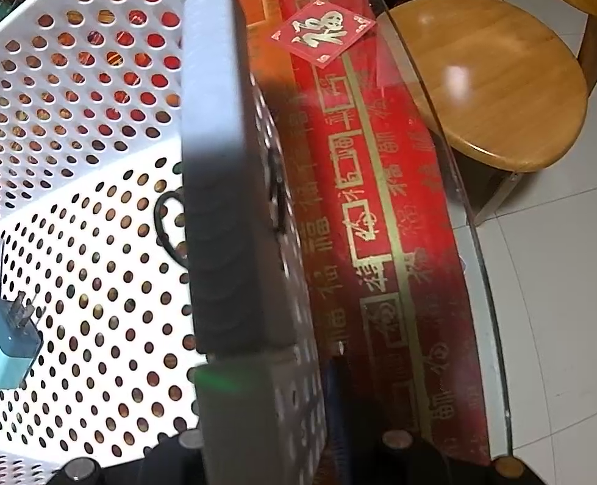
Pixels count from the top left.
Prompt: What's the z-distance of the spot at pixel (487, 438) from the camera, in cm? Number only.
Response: 14.0

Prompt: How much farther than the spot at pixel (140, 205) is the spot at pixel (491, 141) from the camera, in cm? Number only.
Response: 35.1

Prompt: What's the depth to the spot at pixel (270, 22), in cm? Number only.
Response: 23.2

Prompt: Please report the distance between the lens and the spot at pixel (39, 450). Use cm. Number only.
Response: 17.6

